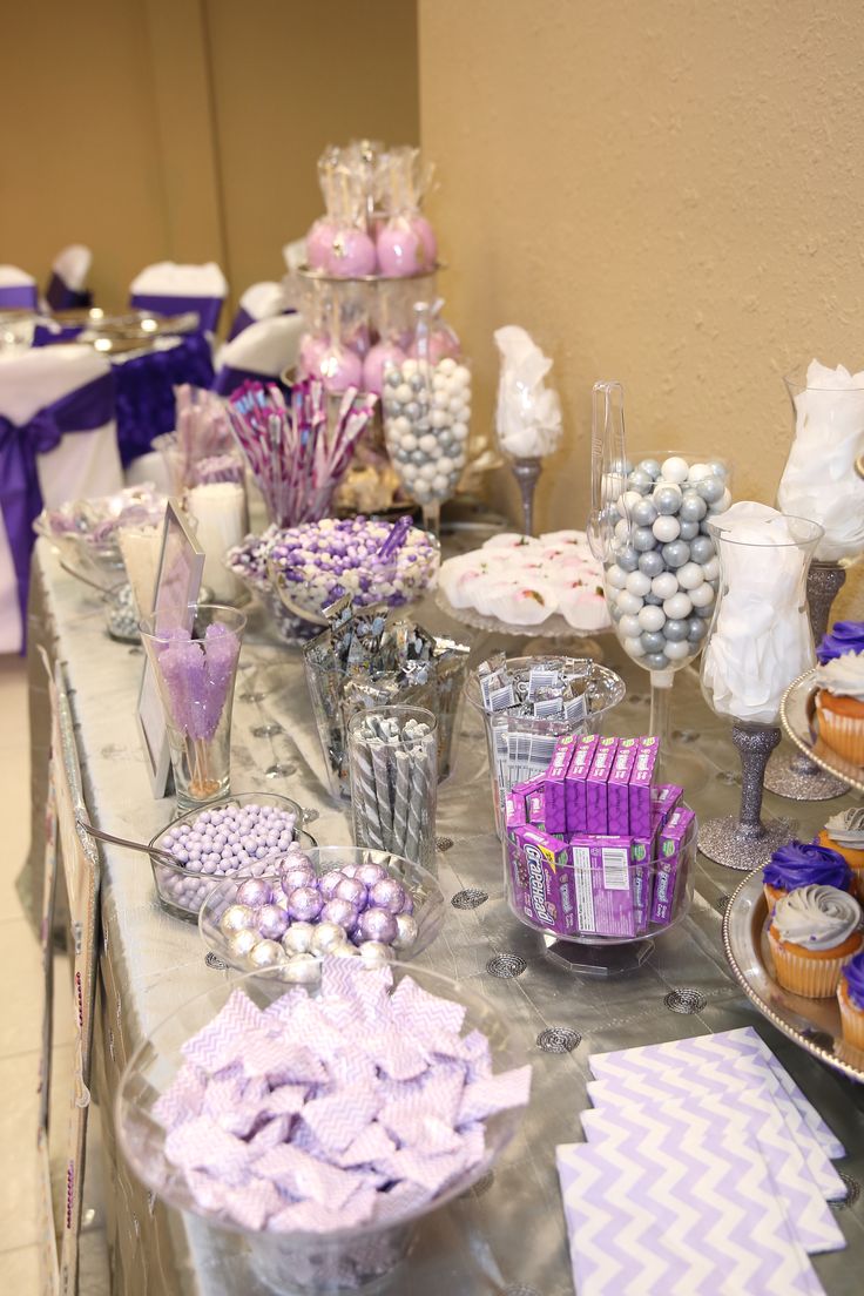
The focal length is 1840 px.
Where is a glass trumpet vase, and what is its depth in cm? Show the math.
Position in the image: (756, 663)
Opposite edges: (738, 869), (767, 511)
Span in pixels = √((767 - 738)² + (869 - 511)²) = 359 px
Physical span ≈ 22.9 cm
Distance from the camera = focal length × physical span / span in pixels = 1840 × 22.9 / 359 = 117.4 cm
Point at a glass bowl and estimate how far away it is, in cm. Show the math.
Position in the image: (325, 864)
Opposite edges: (198, 913), (439, 888)
Span in pixels = √((439 - 198)² + (913 - 888)²) = 242 px
Physical span ≈ 15.2 cm
Distance from the camera = focal length × physical span / span in pixels = 1840 × 15.2 / 242 = 115.6 cm
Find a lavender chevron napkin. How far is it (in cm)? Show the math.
Position in the image: (740, 1138)
Opposite edges: (585, 1112), (841, 1232)
Span in pixels = √((841 - 585)² + (1232 - 1112)²) = 283 px
Physical span ≈ 15.7 cm
Distance from the camera = focal length × physical span / span in pixels = 1840 × 15.7 / 283 = 102.1 cm
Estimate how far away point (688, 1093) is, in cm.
104.9
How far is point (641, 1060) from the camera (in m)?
1.074
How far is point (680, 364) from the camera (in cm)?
165.3
